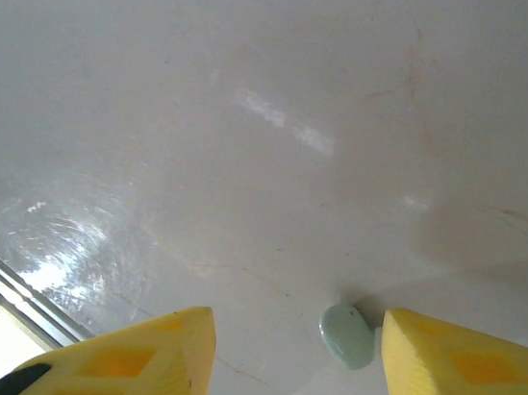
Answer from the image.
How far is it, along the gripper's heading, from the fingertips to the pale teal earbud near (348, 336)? 1.6 centimetres
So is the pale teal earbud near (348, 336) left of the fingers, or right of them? right
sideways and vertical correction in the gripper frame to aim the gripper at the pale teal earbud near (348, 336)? right: 1.6 centimetres and down: 2.2 centimetres
